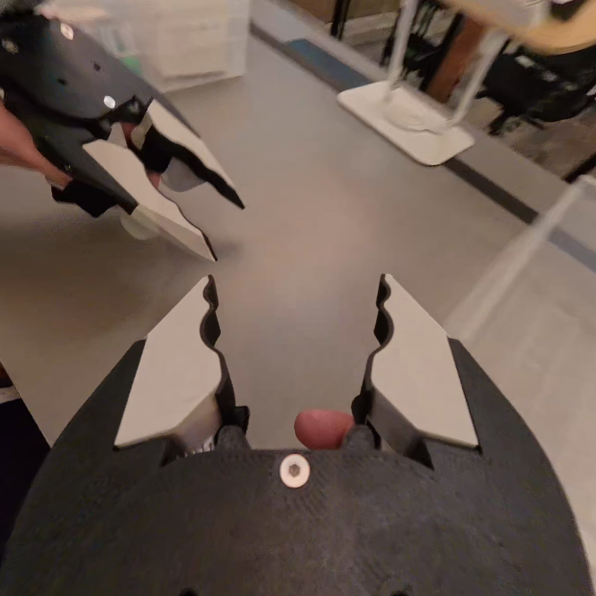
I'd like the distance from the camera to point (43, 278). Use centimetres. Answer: Around 22.3cm
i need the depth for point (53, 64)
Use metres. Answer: Around 0.145m
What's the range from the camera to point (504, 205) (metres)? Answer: Around 0.387m
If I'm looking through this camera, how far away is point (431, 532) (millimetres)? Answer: Around 42mm
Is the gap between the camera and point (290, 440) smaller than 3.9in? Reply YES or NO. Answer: NO
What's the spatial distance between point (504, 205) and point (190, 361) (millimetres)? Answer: Around 497mm
